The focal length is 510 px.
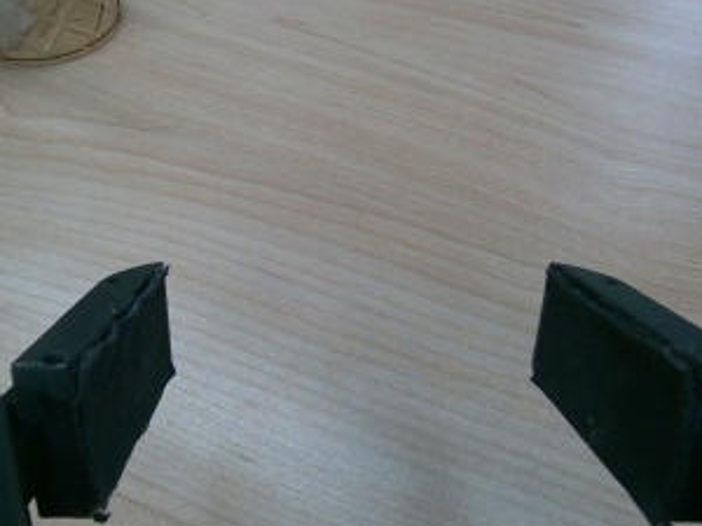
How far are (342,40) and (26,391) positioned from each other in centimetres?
21.9

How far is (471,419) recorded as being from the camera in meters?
0.147

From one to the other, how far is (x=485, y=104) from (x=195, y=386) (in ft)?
0.543

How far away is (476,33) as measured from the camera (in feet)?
0.823

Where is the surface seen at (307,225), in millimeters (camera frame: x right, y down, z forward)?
(-16, -13, 179)

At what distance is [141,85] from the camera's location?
8.36 inches

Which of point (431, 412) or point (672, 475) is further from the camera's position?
point (431, 412)

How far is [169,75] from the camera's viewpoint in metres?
0.217

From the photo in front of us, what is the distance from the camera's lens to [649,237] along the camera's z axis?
0.189 metres

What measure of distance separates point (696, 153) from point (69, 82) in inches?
10.35

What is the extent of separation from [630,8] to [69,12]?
0.275 meters

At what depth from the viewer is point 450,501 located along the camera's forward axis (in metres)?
0.134

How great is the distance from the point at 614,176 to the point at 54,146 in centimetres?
21.8

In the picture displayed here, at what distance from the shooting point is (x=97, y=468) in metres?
0.066

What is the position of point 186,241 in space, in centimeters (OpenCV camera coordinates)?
(-5.7, -0.7, 17.0)

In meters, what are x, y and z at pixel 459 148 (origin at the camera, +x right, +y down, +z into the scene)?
(0.043, -0.046, 0.206)

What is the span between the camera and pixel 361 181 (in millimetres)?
192

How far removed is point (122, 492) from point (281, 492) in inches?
1.62

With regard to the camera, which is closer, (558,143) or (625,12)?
(558,143)

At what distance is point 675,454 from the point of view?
7.0 centimetres

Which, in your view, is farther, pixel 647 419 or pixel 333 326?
pixel 333 326

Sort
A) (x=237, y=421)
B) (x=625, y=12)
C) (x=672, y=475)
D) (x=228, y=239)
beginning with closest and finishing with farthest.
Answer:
(x=672, y=475) → (x=237, y=421) → (x=228, y=239) → (x=625, y=12)

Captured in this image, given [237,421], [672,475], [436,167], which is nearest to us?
[672,475]
